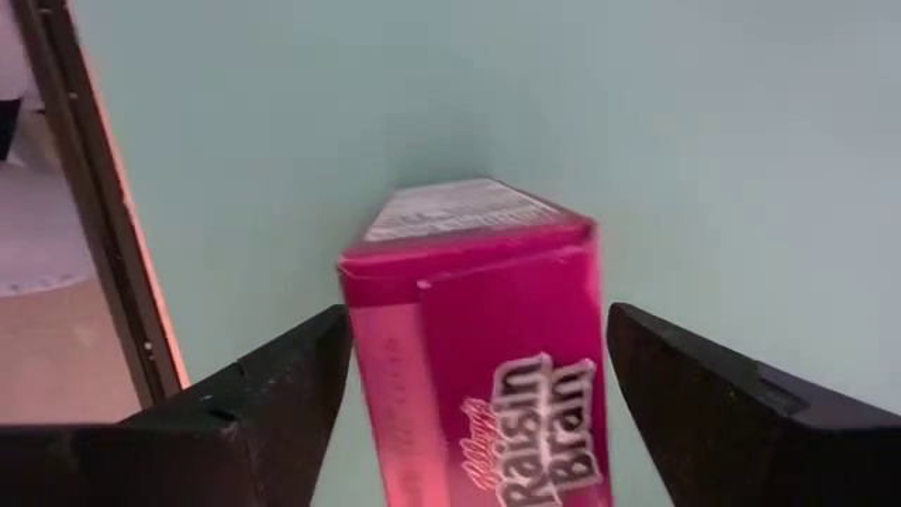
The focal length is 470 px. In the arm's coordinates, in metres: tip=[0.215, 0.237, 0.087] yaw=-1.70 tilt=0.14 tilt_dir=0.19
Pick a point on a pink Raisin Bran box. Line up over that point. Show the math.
Pink Raisin Bran box: at (479, 338)
Spot straight below the gripper: (506, 327)
Gap right in the image ≈ -0.007 m
Gap up in the image ≈ 0.008 m, ignoring height (the point only appears below the landing spot because of the viewpoint)
Image right, in the arm's axes = (cos(yaw), sin(yaw)) = (cos(-1.70), sin(-1.70)) = (-0.129, -0.992)
Image up, in the arm's axes = (-sin(yaw), cos(yaw)) = (0.992, -0.129)
Move = gap right · image right + gap up · image up = -0.007 · (-0.129, -0.992) + 0.008 · (0.992, -0.129) = (0.009, 0.006) m
Goal = tip + move = (0.215, 0.237) + (0.009, 0.006) = (0.224, 0.243) m
Length of the move = √(0.009² + 0.006²) = 0.011 m
Already lined up (within 0.02 m)? 0.011 < 0.02, so yes
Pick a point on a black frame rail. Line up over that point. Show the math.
Black frame rail: at (97, 224)
Spot straight below the gripper: (506, 327)
Gap right in the image ≈ -0.168 m
Gap up in the image ≈ 0.008 m
Image right, in the arm's axes = (cos(yaw), sin(yaw)) = (cos(-1.70), sin(-1.70)) = (-0.129, -0.992)
Image up, in the arm's axes = (-sin(yaw), cos(yaw)) = (0.992, -0.129)
Move = gap right · image right + gap up · image up = -0.168 · (-0.129, -0.992) + 0.008 · (0.992, -0.129) = (0.030, 0.166) m
Goal = tip + move = (0.215, 0.237) + (0.030, 0.166) = (0.245, 0.403) m
Length of the move = √(0.030² + 0.166²) = 0.169 m
Already lined up (within 0.02 m)? 0.169 ≥ 0.02, so no
